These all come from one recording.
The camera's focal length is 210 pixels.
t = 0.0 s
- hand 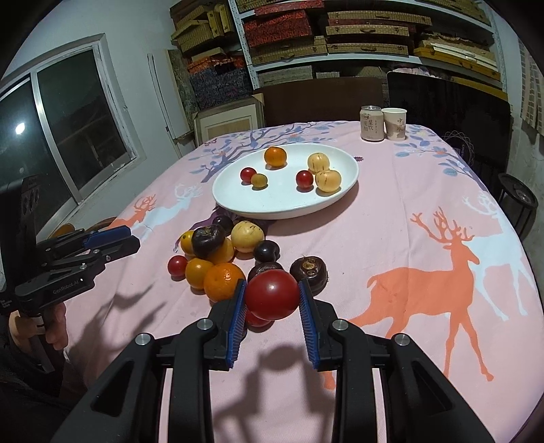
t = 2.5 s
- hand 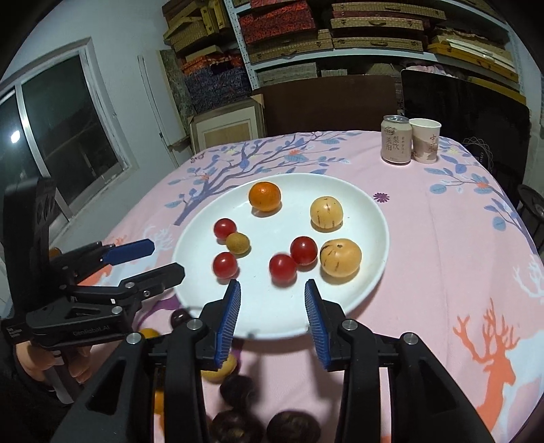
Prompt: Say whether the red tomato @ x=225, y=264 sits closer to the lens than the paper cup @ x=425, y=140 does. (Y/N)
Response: Y

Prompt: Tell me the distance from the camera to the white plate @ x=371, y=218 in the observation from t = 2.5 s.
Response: roughly 9.1 inches

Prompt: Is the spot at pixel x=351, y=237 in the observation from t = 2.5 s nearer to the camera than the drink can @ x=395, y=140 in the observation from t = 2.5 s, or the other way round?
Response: the spot at pixel x=351, y=237 in the observation from t = 2.5 s

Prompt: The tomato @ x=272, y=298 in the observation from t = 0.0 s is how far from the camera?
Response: roughly 4.2 inches

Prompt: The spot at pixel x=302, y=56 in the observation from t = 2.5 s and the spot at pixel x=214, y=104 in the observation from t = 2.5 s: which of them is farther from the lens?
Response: the spot at pixel x=214, y=104 in the observation from t = 2.5 s

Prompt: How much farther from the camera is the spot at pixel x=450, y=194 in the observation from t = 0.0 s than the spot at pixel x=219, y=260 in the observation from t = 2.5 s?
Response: 1.4 inches

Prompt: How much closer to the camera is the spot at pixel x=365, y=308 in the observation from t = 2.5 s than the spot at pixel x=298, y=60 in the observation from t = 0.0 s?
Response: 34.1 inches

